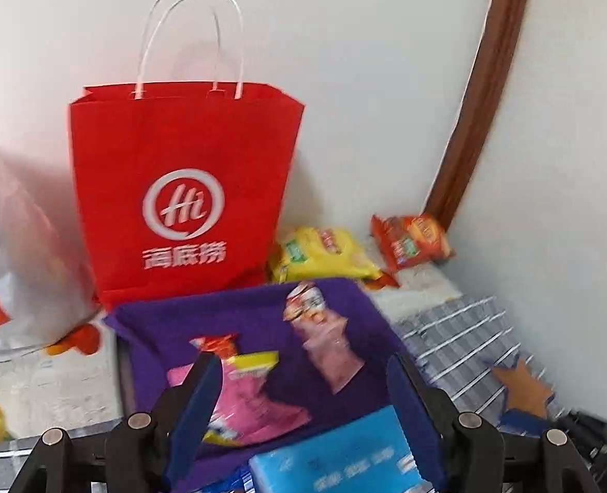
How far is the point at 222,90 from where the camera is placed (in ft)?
1.092

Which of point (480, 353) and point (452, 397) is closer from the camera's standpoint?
point (452, 397)

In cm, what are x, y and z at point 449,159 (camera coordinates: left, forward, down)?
(-33.2, 65.9, -20.5)

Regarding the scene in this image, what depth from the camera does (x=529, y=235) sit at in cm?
54.0

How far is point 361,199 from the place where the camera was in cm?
62.4

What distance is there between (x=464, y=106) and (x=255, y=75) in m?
0.471

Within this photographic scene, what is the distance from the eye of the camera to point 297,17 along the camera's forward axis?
36.4cm

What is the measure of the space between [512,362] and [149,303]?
0.570m

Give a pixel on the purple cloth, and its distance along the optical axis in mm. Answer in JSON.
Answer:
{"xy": [258, 320], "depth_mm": 402}

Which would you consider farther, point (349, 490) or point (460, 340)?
point (460, 340)

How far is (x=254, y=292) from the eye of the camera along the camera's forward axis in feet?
1.339

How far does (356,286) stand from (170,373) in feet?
0.951

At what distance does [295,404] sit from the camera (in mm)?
317

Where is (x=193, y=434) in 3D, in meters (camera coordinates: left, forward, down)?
(0.032, 0.076, 0.053)

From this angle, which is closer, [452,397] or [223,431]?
[223,431]

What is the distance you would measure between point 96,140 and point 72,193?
0.174m

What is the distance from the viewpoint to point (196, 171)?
0.299m

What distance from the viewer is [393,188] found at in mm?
653

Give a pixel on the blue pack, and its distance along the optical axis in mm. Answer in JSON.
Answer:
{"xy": [341, 475], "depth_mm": 211}
